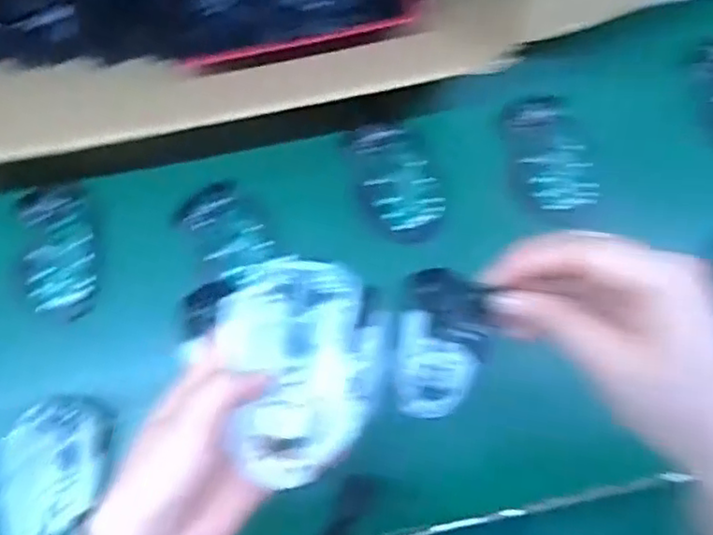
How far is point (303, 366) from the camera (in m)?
0.332
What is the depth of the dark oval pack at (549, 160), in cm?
57.8
